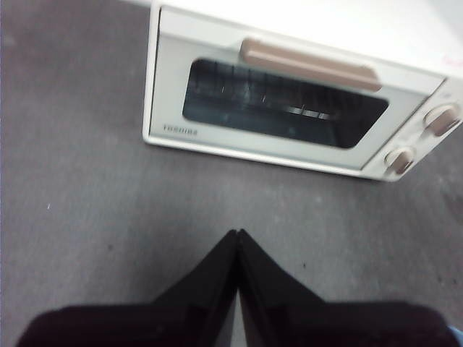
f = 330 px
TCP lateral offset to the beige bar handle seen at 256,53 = right 16 millimetres
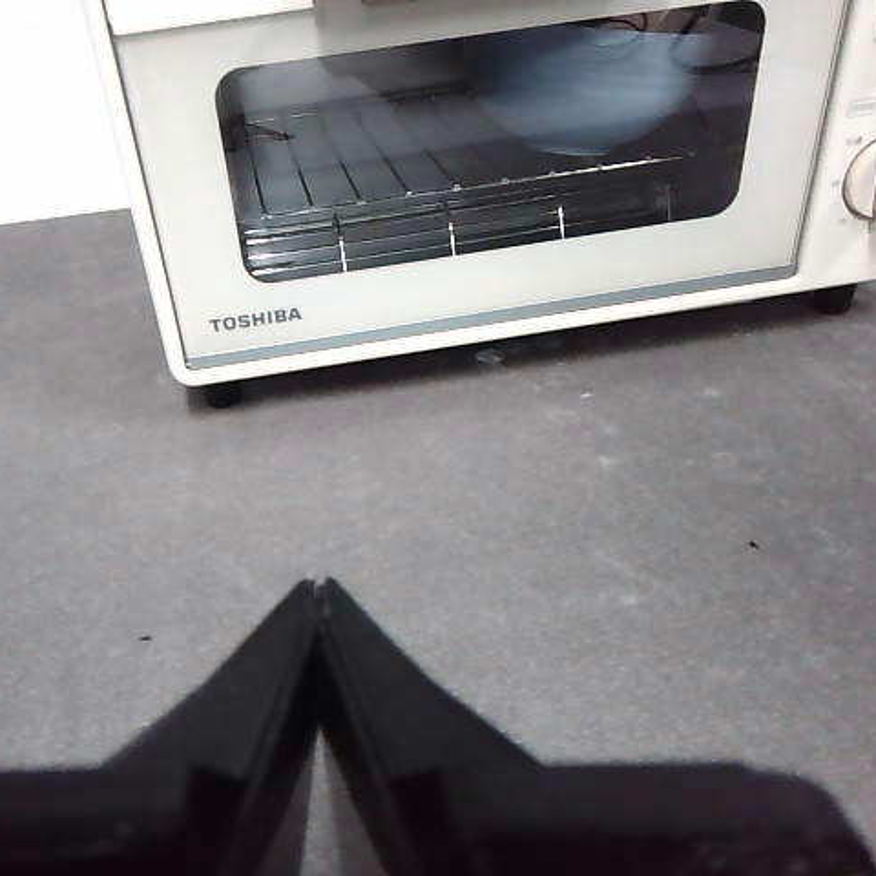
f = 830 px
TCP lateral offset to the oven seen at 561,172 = right 104 millimetres
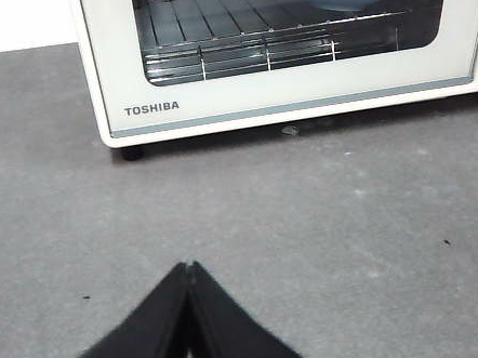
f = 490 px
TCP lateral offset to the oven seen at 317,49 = right 95 millimetres
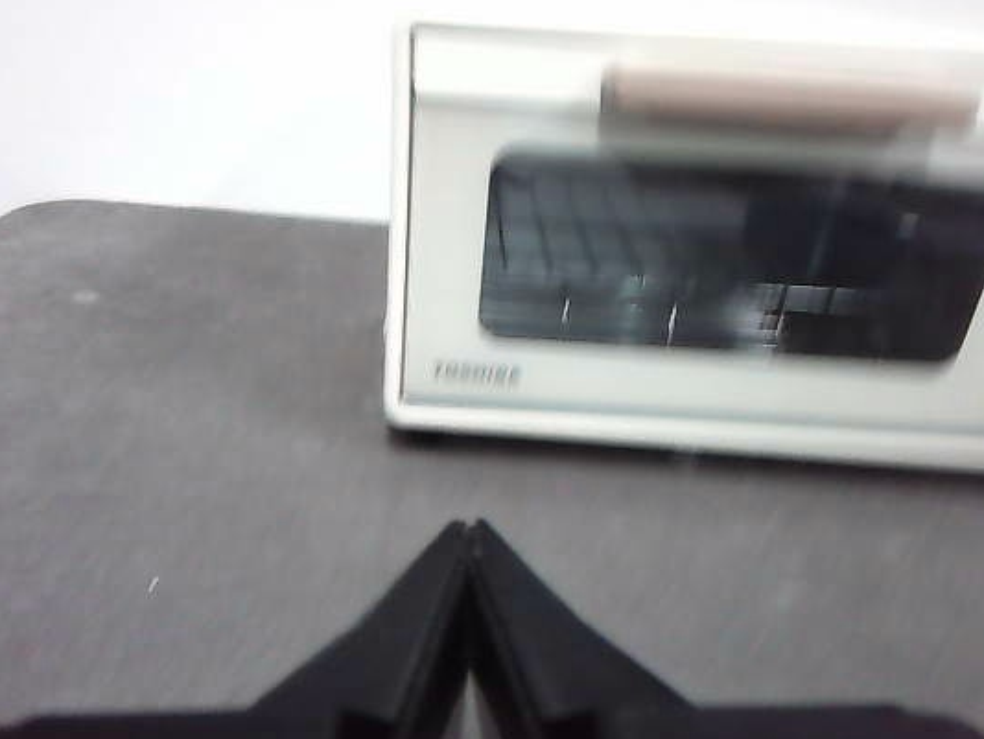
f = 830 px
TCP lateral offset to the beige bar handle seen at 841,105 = right 136 millimetres
